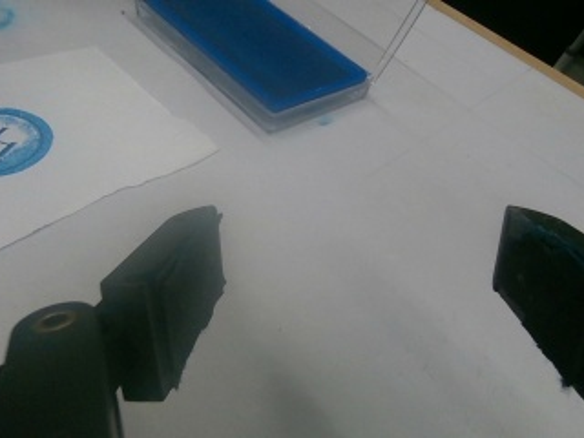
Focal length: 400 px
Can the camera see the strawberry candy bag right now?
No.
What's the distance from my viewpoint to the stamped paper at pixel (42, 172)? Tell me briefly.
Estimated at 6.9 in.
